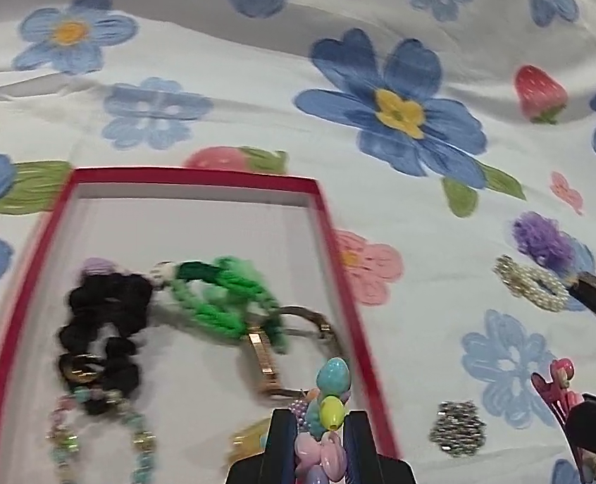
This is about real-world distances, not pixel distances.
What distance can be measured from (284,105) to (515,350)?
350mm

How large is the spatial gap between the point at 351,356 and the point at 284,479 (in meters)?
0.183

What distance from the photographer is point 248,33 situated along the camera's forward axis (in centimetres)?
49.7

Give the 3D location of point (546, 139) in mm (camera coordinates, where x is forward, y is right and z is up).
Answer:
(639, 413, 189)

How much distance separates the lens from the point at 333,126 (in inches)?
19.02

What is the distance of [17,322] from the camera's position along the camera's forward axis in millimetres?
219

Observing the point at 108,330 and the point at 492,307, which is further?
the point at 492,307

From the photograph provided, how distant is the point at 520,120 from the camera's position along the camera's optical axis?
2.069 ft

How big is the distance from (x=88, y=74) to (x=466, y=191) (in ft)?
1.433

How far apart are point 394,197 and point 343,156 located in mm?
70

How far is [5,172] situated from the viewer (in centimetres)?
31.6

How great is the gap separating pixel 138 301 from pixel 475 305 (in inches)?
10.47

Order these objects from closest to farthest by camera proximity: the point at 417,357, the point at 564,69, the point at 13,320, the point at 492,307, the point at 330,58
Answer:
the point at 13,320 < the point at 417,357 < the point at 492,307 < the point at 330,58 < the point at 564,69

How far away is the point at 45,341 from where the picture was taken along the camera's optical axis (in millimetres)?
229

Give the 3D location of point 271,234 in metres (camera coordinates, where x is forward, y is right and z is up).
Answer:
(0.349, -0.021, 0.006)

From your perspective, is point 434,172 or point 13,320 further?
point 434,172

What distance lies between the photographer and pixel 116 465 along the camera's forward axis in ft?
0.611

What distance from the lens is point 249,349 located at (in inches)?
9.56

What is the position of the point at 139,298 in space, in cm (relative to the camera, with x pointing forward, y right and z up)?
(24.2, -9.4, -3.1)

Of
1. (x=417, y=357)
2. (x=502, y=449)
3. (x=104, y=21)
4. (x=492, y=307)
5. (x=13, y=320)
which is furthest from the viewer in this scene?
(x=104, y=21)

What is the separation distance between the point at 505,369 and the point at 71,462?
0.308 metres

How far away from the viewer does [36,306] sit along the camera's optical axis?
24.1cm

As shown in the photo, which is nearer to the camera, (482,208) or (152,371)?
(152,371)
